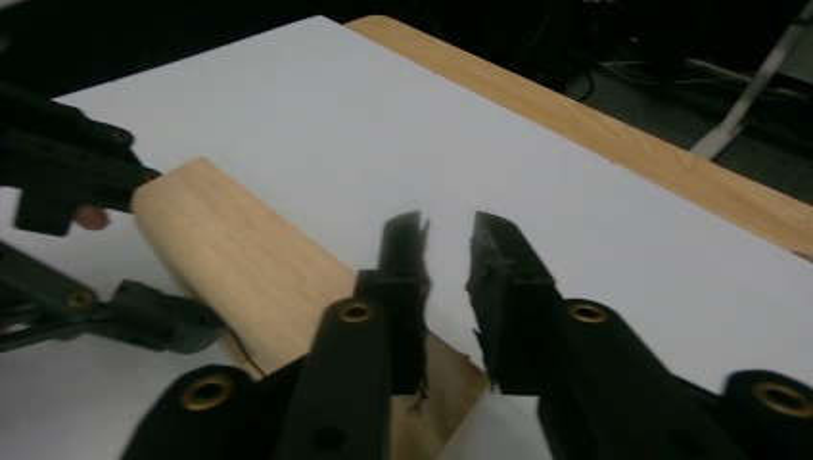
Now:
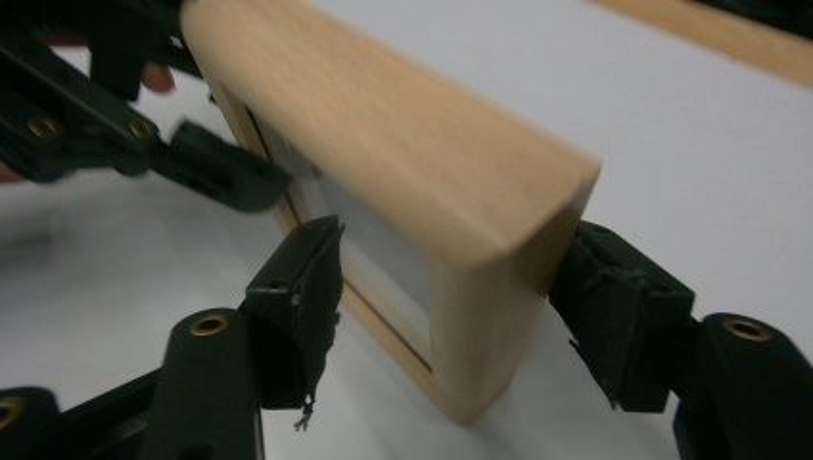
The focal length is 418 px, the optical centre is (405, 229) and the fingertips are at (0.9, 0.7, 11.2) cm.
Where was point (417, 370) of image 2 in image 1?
out of view
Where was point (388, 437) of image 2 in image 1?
out of view
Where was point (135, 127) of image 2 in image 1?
[73, 300]
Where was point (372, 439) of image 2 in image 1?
out of view
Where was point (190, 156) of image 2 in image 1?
[133, 317]
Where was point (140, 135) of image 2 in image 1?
[78, 304]
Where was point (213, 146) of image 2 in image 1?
[155, 301]
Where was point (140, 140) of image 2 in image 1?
[79, 310]
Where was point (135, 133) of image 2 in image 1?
[73, 304]
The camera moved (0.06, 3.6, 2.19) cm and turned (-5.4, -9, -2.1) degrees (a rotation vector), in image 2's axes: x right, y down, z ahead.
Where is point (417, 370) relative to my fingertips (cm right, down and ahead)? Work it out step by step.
Match in image 1: out of view, so can't triangulate
Depth by eye ≈ 16.2 cm
Right of the camera = (x - centre x) × depth / focal length = (417 - 405) × 16.2 / 418 = 0.5 cm
Down from the camera = (y - centre y) × depth / focal length = (370 - 229) × 16.2 / 418 = 5.5 cm
Offset = (right, down, depth) - fingertips = (0.5, 5.5, 16.2) - (0.9, 0.7, 11.2) = (-0.4, 4.8, 5.0) cm
Between the fingers? no
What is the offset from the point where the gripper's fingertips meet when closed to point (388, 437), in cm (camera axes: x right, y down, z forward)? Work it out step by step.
Match in image 1: out of view, so can't triangulate
Depth by eye ≈ 15.9 cm
Right of the camera = (x - centre x) × depth / focal length = (388 - 405) × 15.9 / 418 = -0.6 cm
Down from the camera = (y - centre y) × depth / focal length = (437 - 229) × 15.9 / 418 = 7.9 cm
Offset = (right, down, depth) - fingertips = (-0.6, 7.9, 15.9) - (0.9, 0.7, 11.2) = (-1.5, 7.2, 4.7) cm
Between the fingers? no
